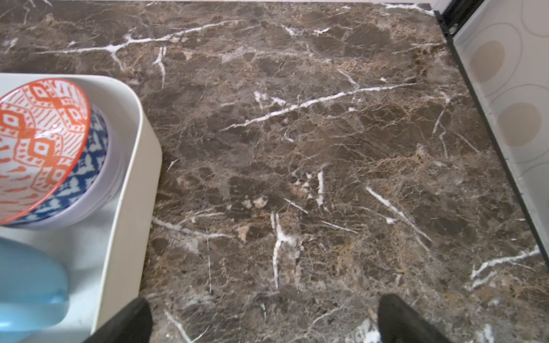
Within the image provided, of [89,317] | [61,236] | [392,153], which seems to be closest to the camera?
[89,317]

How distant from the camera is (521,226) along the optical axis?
0.274 meters

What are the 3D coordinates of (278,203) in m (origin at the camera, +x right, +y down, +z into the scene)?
(0.004, 0.033, 0.261)

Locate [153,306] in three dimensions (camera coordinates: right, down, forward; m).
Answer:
(-0.113, 0.118, 0.215)

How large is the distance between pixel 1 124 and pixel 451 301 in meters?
0.436

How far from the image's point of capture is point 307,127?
0.300m

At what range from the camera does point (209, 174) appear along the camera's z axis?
266 mm

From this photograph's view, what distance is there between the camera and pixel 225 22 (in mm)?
356

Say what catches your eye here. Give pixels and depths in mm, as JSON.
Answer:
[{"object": "blue-patterned bowl", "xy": [86, 177], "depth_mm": 175}]

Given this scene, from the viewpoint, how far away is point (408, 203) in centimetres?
27.4

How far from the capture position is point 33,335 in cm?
19.7

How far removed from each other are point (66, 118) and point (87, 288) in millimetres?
151

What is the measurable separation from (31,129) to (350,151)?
0.324 m

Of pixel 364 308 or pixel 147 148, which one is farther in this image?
pixel 364 308

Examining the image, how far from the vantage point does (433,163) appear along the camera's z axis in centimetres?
29.5

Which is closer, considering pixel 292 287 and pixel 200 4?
pixel 292 287

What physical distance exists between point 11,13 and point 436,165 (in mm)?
617

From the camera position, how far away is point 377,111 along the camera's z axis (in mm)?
318
